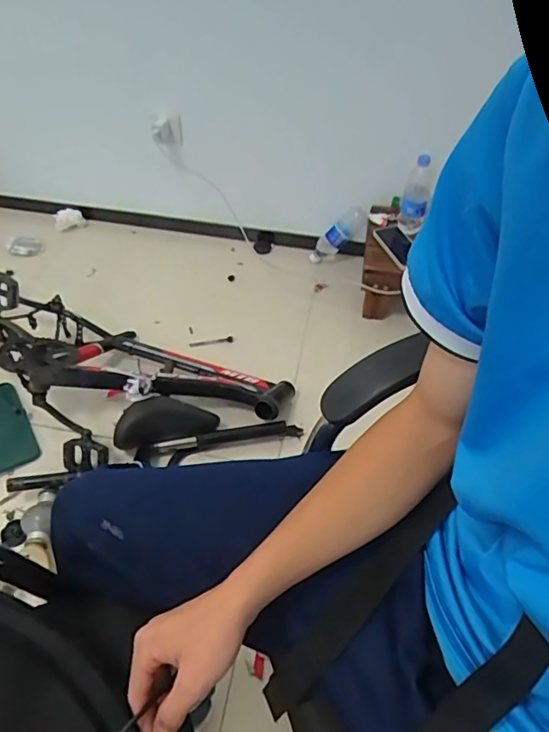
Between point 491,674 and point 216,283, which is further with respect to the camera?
point 216,283

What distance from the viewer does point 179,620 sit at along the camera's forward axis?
42.1 cm

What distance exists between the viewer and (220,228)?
166.4 centimetres

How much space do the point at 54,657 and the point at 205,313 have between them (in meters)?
1.096

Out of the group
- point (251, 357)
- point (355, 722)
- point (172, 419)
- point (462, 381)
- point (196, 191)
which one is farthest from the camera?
point (196, 191)

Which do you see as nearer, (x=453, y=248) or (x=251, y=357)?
(x=453, y=248)

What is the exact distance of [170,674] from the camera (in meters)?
0.426

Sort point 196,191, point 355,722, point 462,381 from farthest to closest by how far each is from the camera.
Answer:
point 196,191
point 355,722
point 462,381

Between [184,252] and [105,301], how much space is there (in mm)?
294

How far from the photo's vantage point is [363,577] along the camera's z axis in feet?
1.543

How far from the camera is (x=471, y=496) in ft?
1.190

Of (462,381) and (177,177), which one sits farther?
(177,177)

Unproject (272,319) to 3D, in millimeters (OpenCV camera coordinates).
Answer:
(-6, -131, 1471)

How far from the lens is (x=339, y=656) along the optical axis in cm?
45.5

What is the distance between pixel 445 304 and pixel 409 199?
3.707 ft

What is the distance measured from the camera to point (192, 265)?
1.617 m

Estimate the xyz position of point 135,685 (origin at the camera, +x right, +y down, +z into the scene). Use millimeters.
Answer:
(-111, 255, 416)

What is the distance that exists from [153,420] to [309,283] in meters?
0.676

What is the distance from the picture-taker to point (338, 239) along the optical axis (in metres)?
1.582

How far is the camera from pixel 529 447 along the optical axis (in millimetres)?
314

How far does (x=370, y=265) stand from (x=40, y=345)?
0.806 metres

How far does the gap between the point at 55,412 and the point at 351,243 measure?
38.10 inches

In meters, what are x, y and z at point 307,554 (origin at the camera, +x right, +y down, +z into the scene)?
(0.028, 0.159, 0.440)
